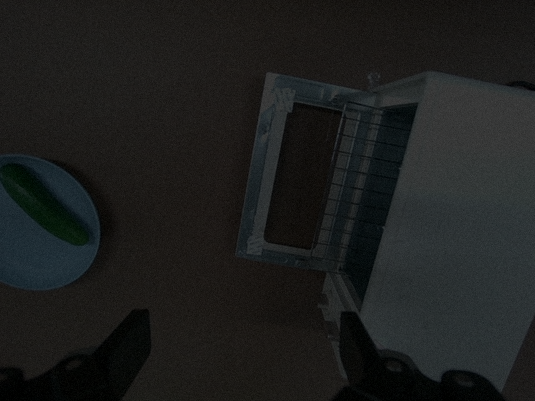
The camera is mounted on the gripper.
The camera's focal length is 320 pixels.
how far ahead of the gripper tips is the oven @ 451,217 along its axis The gripper's remaining advance to be level with the oven @ 451,217 is 18.5 centimeters.
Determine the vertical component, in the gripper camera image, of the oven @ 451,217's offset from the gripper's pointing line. For the arm to point straight at the oven @ 451,217, its up/down shift in the gripper's own frame is 1.2 centimeters up.
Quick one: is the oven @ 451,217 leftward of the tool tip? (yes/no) No
